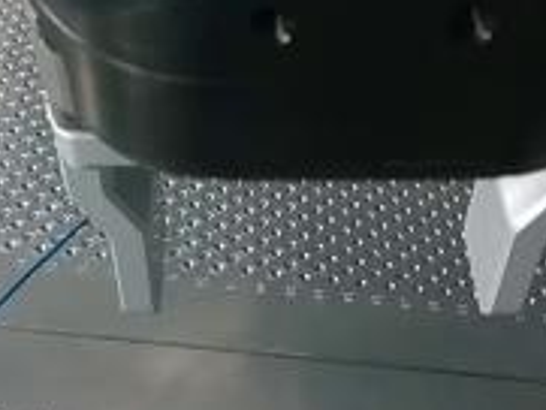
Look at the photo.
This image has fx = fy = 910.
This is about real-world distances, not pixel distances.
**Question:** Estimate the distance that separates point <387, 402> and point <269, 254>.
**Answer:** From point <387, 402> to point <269, 254> it is 0.138m.

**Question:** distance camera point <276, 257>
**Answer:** The estimated depth of point <276, 257> from the camera is 0.636m.

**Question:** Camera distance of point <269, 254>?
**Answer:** The depth of point <269, 254> is 0.637m.

